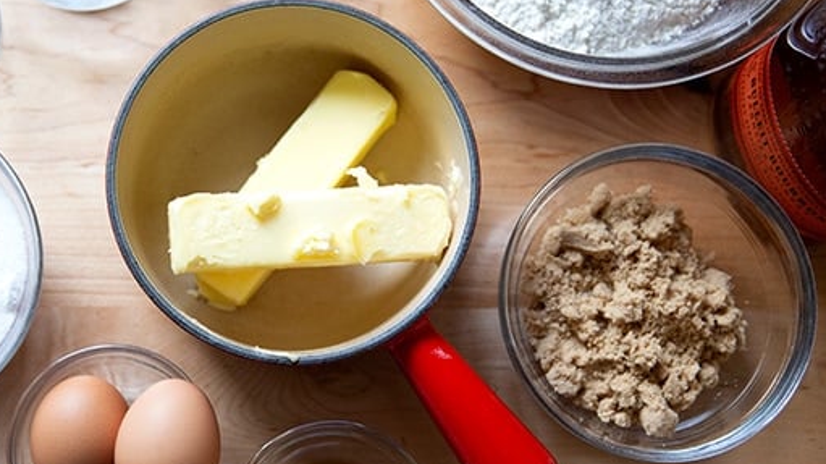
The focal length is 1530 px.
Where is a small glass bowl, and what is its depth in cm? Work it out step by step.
Position in the image: (733, 251)
Opposite edges: (603, 151), (762, 429)
Size in pixels = sqrt((762 - 603)^2 + (429 - 151)^2) = 320 px
Real size ≈ 14.1 cm
Distance = focal length * real size / size in pixels = 1530 * 14.1 / 320 = 67.4 cm
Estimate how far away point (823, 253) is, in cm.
68.4
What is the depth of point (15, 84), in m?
0.682
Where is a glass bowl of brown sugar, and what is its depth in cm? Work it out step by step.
Position in the image: (658, 303)
Opposite edges: (552, 180), (765, 426)
Size in pixels = sqrt((765 - 552)^2 + (426 - 180)^2) = 325 px
Real size ≈ 14.0 cm
Distance = focal length * real size / size in pixels = 1530 * 14.0 / 325 = 65.9 cm
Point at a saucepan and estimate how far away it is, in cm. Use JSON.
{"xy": [320, 304], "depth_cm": 67.0}
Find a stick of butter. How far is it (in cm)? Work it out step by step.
Position in the image: (307, 227)
Opposite edges: (168, 236), (450, 220)
Size in pixels = sqrt((450 - 168)^2 + (236 - 220)^2) = 282 px
Real size ≈ 11.5 cm
Distance = focal length * real size / size in pixels = 1530 * 11.5 / 282 = 62.4 cm
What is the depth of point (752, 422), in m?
0.658
